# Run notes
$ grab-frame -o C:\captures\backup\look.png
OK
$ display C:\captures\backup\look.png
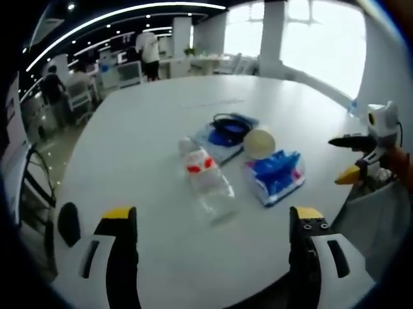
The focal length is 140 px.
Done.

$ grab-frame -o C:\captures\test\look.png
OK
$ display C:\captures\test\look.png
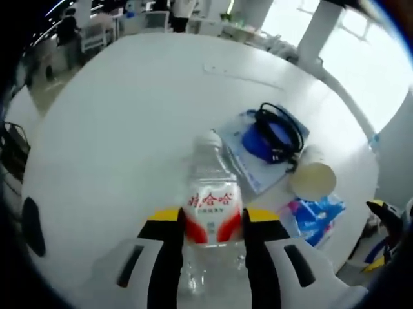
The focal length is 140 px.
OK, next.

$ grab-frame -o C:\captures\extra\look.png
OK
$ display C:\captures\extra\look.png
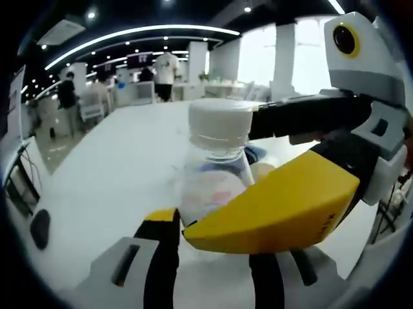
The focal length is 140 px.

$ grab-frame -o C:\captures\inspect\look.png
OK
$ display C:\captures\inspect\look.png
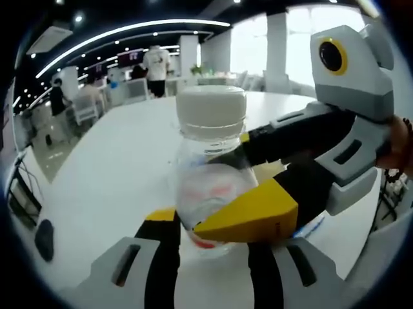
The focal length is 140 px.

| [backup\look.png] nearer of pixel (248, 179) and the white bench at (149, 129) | pixel (248, 179) |
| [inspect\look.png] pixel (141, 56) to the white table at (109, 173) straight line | 306.5 centimeters |
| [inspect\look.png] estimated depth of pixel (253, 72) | 309.4 centimeters |
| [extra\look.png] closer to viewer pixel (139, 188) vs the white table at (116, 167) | pixel (139, 188) |
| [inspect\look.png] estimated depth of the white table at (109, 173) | 25.1 centimeters |
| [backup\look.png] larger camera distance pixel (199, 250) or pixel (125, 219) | pixel (199, 250) |
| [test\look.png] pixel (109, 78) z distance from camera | 23.4 centimeters |
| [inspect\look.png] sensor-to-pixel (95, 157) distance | 30.1 centimeters |
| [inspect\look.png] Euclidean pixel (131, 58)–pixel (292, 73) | 331.3 centimeters |
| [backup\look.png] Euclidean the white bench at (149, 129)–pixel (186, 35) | 540.6 centimeters |
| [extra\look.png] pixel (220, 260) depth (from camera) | 13.3 centimeters |
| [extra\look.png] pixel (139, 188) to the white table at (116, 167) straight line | 10.8 centimeters |
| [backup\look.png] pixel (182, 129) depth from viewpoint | 39.4 centimeters |
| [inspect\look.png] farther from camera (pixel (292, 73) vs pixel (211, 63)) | pixel (211, 63) |
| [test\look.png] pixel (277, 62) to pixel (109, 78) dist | 88.4 centimeters |
